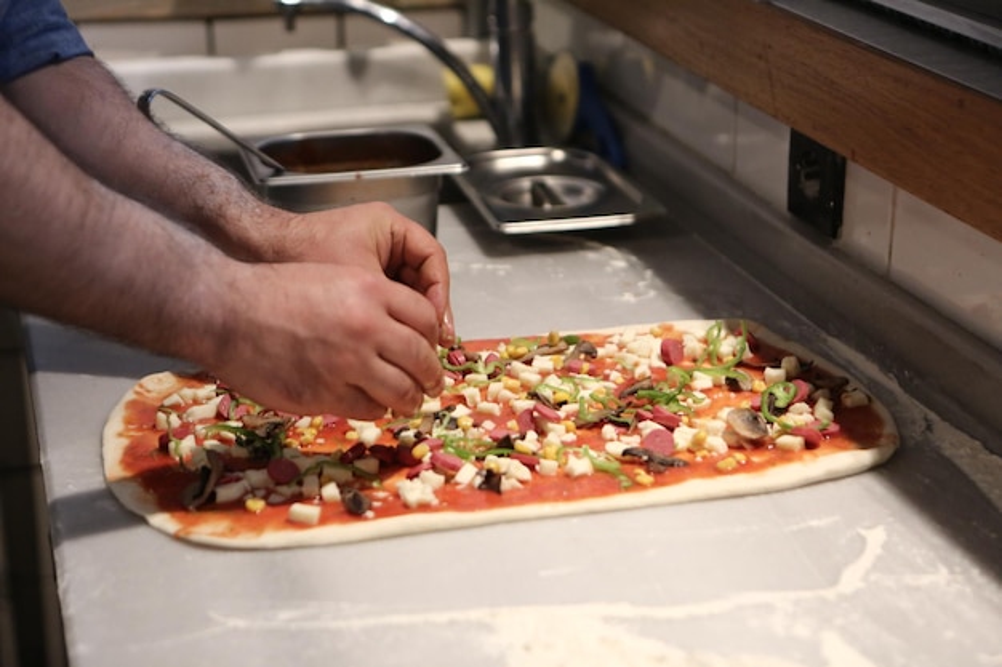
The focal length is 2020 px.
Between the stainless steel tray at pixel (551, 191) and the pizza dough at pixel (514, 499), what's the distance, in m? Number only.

0.53

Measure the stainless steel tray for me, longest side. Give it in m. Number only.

0.17

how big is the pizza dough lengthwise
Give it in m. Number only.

0.49

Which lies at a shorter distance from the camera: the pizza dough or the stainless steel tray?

pizza dough

